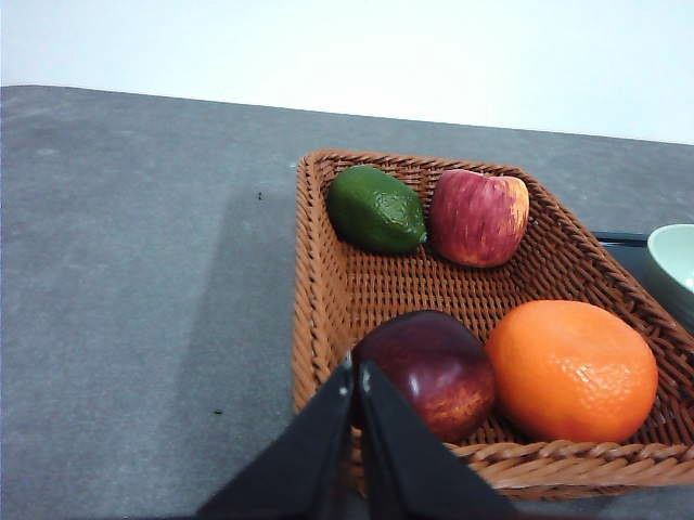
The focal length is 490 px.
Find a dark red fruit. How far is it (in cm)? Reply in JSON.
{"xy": [427, 373], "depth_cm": 19.9}
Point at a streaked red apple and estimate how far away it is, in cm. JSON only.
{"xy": [477, 216], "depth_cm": 33.7}
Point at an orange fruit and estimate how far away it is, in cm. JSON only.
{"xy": [572, 371], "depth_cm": 21.3}
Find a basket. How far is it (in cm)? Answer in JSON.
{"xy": [308, 281], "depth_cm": 24.5}
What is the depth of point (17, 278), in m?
0.319
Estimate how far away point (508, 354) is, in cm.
23.1
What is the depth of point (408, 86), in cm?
70.0
